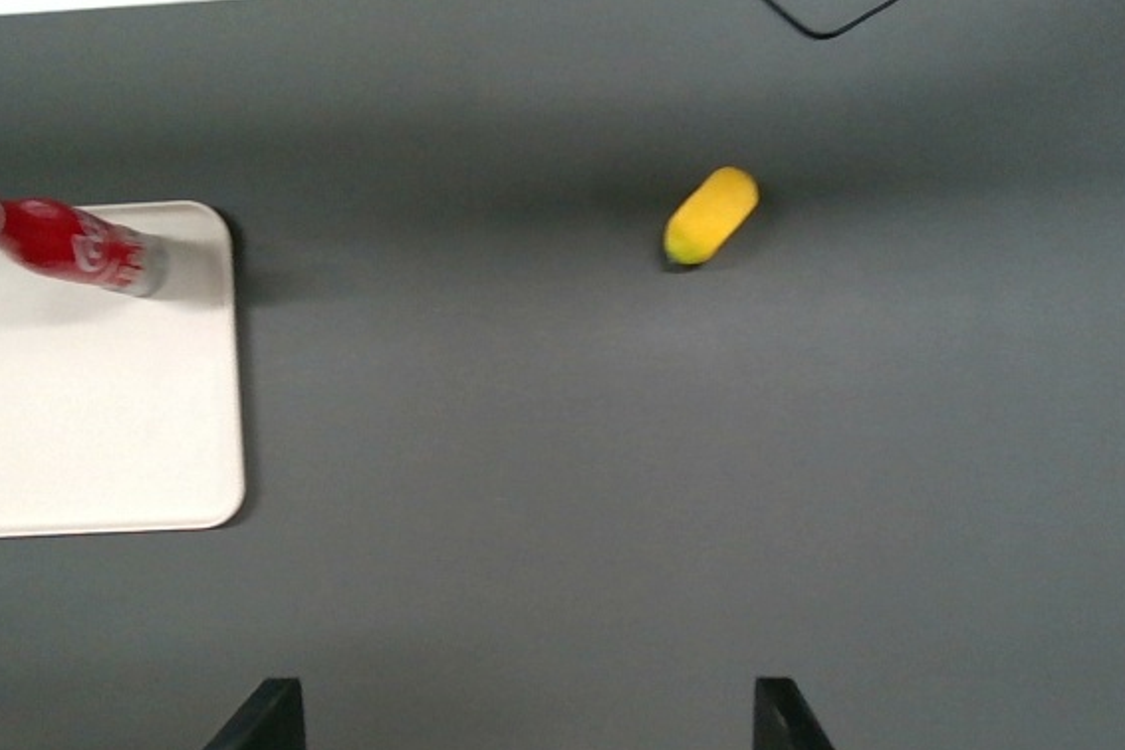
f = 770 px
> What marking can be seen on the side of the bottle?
It has pale lettering printed on it.
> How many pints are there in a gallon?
There are eight pints in a gallon.
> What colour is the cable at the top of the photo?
Black
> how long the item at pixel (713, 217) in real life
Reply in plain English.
close to 8.9 cm
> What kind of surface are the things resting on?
A plain, dark grey surface
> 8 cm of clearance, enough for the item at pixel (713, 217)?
yes
